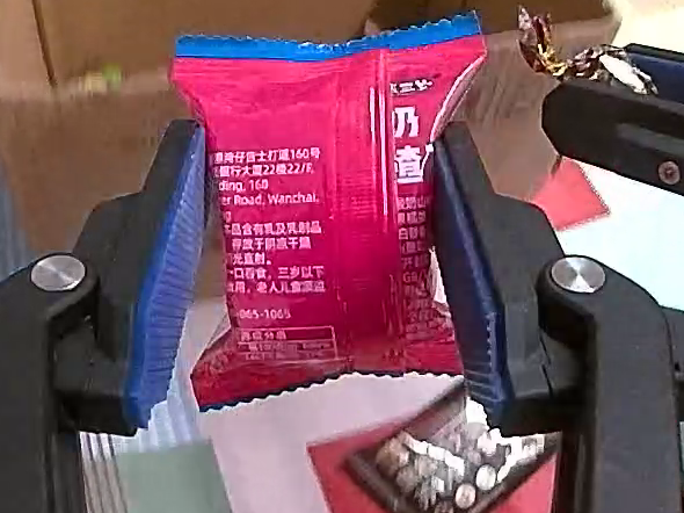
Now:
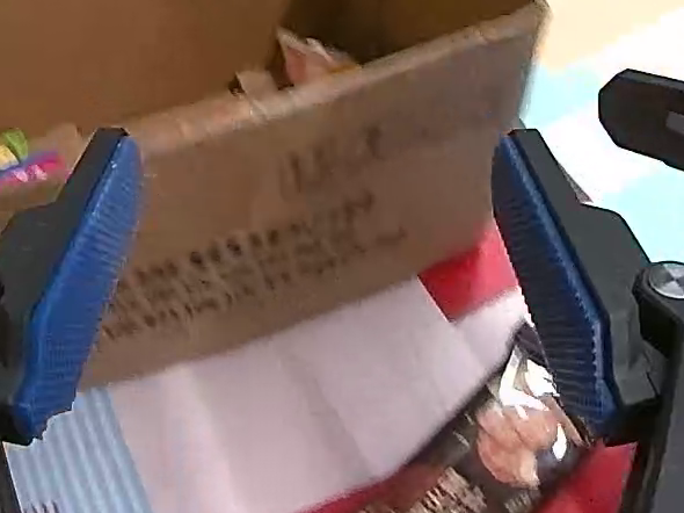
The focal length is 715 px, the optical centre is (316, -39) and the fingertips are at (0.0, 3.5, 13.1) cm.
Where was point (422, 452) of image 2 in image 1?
[453, 392]
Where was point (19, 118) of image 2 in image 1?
[122, 55]
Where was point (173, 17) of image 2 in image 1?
out of view
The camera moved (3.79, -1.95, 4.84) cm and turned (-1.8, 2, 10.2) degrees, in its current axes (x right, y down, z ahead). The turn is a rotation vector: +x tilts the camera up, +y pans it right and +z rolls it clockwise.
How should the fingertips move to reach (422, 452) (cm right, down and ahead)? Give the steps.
In image 1: (453, 392)
Lens distortion: too large to triangulate
Depth ~ 21.9 cm
Right of the camera ~ 3.9 cm
Down from the camera ~ 18.3 cm
Offset = (right, down, depth) - fingertips = (3.9, 18.3, 21.9) - (0.0, 3.5, 13.1) = (3.9, 14.8, 8.8) cm
If I closed now, would that point be between the fingertips? no
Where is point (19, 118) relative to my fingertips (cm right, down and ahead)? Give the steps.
In image 1: (122, 55)
Lens distortion: too large to triangulate
Depth ~ 33.5 cm
Right of the camera ~ -15.1 cm
Down from the camera ~ 8.0 cm
Offset = (right, down, depth) - fingertips = (-15.1, 8.0, 33.5) - (0.0, 3.5, 13.1) = (-15.1, 4.5, 20.4) cm
If I closed now, would that point be between the fingertips? no
